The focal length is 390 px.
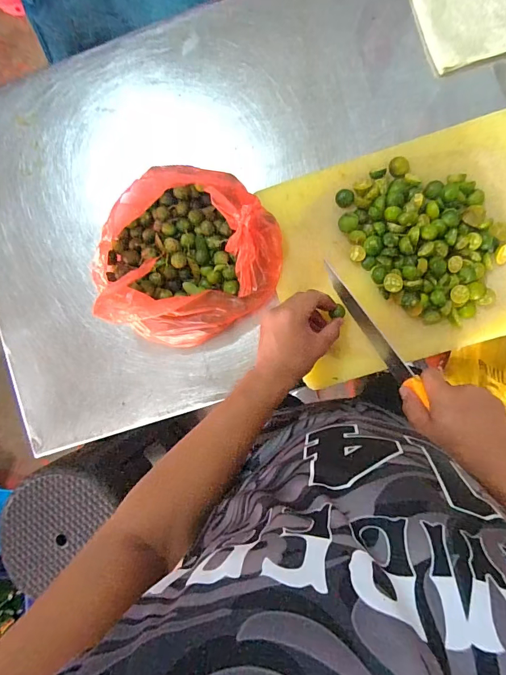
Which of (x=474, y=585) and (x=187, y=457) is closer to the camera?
(x=474, y=585)

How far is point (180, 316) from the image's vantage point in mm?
544

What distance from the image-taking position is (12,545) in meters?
0.857

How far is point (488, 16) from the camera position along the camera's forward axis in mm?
541

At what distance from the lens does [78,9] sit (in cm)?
101.8

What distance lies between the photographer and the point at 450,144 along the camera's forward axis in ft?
1.772

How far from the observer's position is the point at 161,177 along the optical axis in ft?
1.758

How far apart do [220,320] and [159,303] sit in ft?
0.285

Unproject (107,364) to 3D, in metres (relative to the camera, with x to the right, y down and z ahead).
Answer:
(-0.232, 0.043, 0.621)

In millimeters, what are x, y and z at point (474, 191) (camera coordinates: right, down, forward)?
(301, -198, 525)

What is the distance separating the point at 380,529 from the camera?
0.229m

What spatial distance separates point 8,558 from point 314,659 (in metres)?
0.973

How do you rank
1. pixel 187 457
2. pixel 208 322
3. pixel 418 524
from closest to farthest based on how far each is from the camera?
pixel 418 524, pixel 187 457, pixel 208 322

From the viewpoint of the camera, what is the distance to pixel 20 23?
1.319 metres

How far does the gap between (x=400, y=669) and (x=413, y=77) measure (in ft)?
2.216

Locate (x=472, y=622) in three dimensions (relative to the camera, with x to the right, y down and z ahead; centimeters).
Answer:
(9.9, 12.8, 17.4)

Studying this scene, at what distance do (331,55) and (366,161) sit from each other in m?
0.174

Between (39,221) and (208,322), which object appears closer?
(208,322)

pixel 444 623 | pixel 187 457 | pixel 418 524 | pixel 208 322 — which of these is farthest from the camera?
pixel 208 322

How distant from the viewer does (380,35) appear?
0.566m

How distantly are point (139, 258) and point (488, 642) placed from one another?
545mm

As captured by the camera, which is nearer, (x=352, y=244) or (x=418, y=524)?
(x=418, y=524)

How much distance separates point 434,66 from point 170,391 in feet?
2.033
